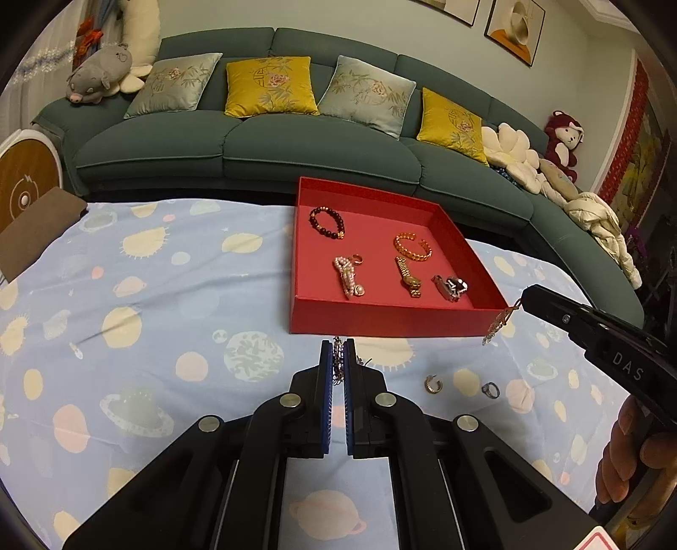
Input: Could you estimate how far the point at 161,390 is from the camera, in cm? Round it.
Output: It's 16 centimeters away.
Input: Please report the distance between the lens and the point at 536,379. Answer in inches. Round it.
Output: Roughly 10 inches.
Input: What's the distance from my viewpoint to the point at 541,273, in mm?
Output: Its depth is about 456 millimeters.
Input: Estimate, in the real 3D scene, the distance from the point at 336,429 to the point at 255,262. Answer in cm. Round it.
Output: Just about 19 centimeters.
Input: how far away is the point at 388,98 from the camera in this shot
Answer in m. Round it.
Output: The camera is 1.00 meters from the point at 388,98.
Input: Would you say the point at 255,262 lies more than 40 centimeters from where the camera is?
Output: no
